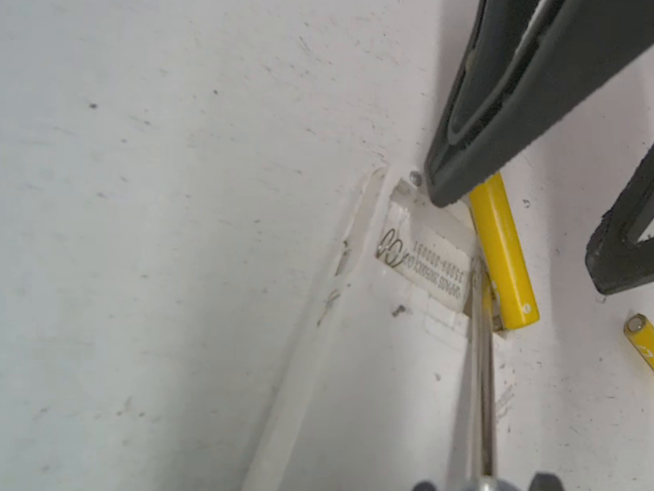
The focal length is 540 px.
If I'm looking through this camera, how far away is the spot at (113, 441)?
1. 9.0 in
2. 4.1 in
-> 2.
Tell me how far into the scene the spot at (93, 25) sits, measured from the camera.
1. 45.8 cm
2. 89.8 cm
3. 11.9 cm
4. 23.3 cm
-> 3.
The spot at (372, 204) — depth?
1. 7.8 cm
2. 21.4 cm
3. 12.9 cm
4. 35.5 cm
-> 3.
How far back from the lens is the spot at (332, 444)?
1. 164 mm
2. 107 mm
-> 2.
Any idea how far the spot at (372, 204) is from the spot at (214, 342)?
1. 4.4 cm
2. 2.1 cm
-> 1.
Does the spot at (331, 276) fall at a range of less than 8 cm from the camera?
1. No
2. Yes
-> 1.
